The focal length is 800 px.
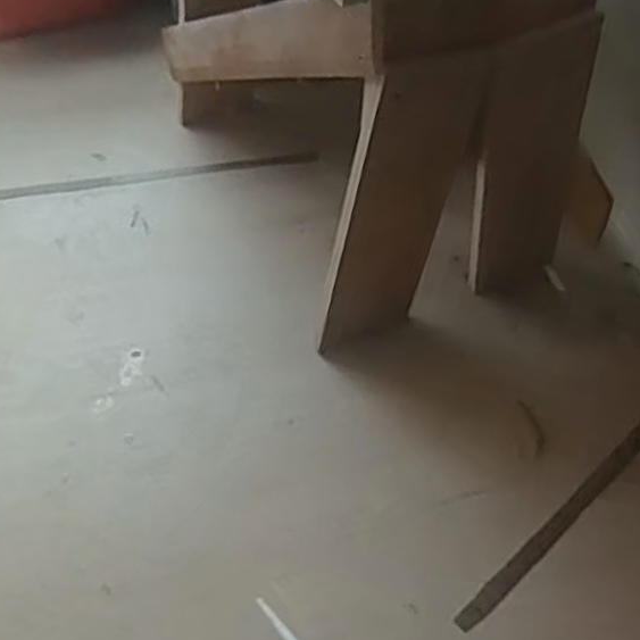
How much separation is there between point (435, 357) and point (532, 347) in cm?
13.1

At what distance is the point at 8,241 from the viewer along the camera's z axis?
4.007ft

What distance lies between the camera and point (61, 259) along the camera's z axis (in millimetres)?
1194

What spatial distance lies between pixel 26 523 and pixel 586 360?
729mm

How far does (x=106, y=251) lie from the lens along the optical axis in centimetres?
120.4

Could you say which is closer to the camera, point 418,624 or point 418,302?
point 418,624

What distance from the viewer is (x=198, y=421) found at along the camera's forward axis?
3.386 feet

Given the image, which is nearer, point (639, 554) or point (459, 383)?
point (639, 554)

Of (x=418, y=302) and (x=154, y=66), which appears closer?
(x=418, y=302)

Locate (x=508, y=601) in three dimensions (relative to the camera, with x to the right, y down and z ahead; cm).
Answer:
(20.1, 30.1, 87.2)

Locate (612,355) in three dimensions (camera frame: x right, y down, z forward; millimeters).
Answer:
(390, 46, 1083)

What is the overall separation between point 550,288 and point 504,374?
0.564 feet

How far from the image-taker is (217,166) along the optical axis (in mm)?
1348

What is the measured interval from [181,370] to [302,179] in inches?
16.62

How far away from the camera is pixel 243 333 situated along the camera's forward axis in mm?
1113

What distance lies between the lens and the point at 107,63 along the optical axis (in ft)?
5.08

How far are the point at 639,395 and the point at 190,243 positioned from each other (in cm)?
66.7

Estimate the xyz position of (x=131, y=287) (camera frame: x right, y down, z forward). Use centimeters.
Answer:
(-27.6, -4.9, 116.3)

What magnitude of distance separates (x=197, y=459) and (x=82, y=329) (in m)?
0.27

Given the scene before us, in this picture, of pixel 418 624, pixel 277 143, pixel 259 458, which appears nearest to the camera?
pixel 418 624

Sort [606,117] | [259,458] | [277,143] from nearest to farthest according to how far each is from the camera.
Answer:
[259,458] < [606,117] < [277,143]

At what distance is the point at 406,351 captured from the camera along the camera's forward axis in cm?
108.4

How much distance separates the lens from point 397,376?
1.06 metres
